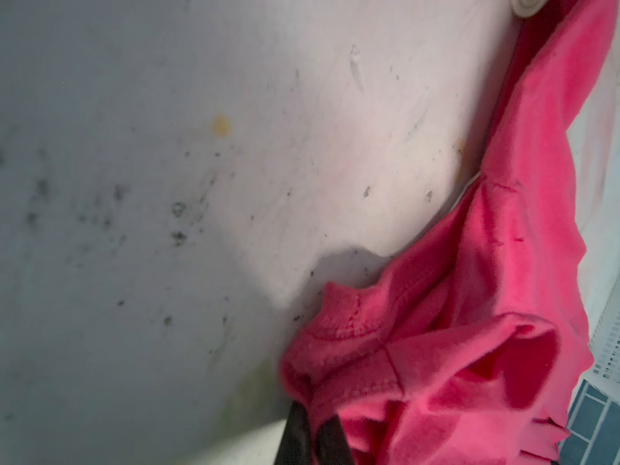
The distance from the camera to the point at (540, 21) is 12.4 cm.
Of the point at (271, 435) and the point at (209, 266), the one nearer the lens is the point at (209, 266).
The point at (308, 425) lies at roughly 7.4 cm from the camera.
